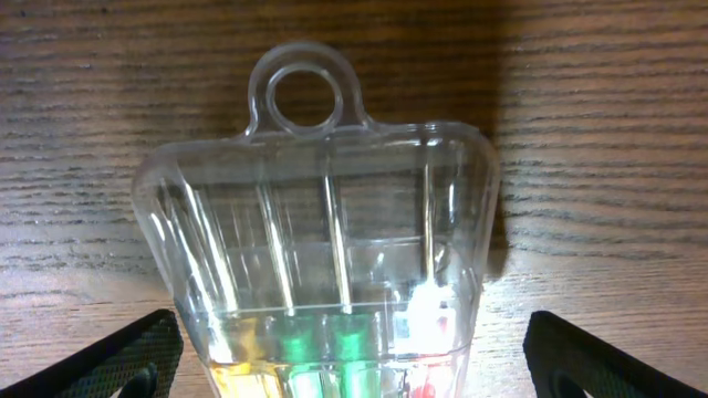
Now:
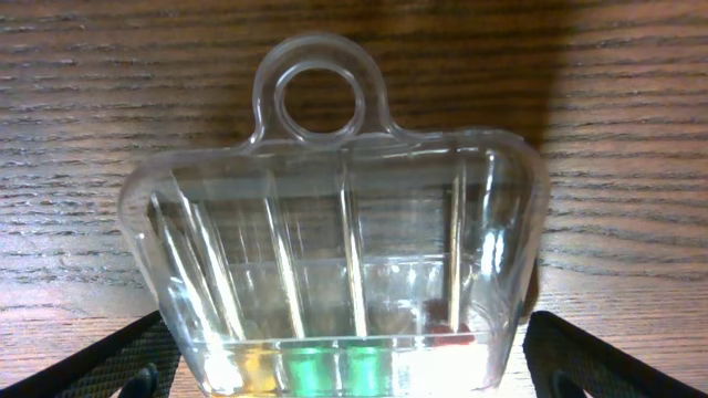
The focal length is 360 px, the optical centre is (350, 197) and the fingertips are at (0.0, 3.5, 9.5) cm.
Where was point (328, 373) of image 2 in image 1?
[315, 340]
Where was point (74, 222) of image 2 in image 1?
[85, 211]
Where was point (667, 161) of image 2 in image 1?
[609, 151]
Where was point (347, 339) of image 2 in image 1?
[332, 306]
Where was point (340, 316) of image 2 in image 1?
[327, 296]
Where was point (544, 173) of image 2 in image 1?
[499, 161]
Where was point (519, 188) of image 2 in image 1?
[478, 175]
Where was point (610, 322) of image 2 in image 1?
[571, 300]
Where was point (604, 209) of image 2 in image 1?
[558, 194]
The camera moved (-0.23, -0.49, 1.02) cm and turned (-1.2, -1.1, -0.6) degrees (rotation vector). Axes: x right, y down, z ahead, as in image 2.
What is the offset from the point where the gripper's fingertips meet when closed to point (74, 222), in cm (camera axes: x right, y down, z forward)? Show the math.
Same point in image 1: (85, 211)
Lens distortion: small
Corrected for the turn = (85, 211) rotated by (1.2, 1.1, 0.6) degrees = (96, 201)
Shift in x = 96 − 74 = 22 px
Pixels from centre = 96 − 350 = -254 px
Depth = (focal length × move right − pixels from centre × move ahead) ÷ shift = (360 × (-0.23) − (-254) × 1.02) ÷ 22 = (-82.8 − (-259.08)) ÷ 22 = 176.28 ÷ 22 = 8.0 cm
Right of the camera = (x − centre x) × depth ÷ focal length = (74 − 350) × 8.0 ÷ 360 = -6.1 cm
Down from the camera = (y − centre y) × depth ÷ focal length = (222 − 197) × 8.0 ÷ 360 = 0.6 cm
Offset = (right, down, depth) − fingertips = (-6.1, 0.6, 8.0) − (0.0, 3.5, 9.5) = (-6.1, -2.9, -1.5) cm
Between the fingers? no
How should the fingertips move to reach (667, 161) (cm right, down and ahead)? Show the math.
Same point in image 1: (609, 151)
Lens distortion: small
Corrected for the turn = (609, 151) rotated by (1.2, 1.1, 0.6) degrees = (621, 145)
Shift in x = 621 − 667 = -46 px
Pixels from centre = 621 − 350 = 271 px
Depth = (focal length × move right − pixels from centre × move ahead) ÷ shift = (360 × (-0.23) − 271 × 1.02) ÷ (-46) = (-82.8 − 276.42) ÷ (-46) = -359.22 ÷ (-46) = 7.8 cm
Right of the camera = (x − centre x) × depth ÷ focal length = (667 − 350) × 7.8 ÷ 360 = 6.9 cm
Down from the camera = (y − centre y) × depth ÷ focal length = (161 − 197) × 7.8 ÷ 360 = -0.8 cm
Offset = (right, down, depth) − fingertips = (6.9, -0.8, 7.8) − (0.0, 3.5, 9.5) = (6.9, -4.3, -1.7) cm
Between the fingers? no
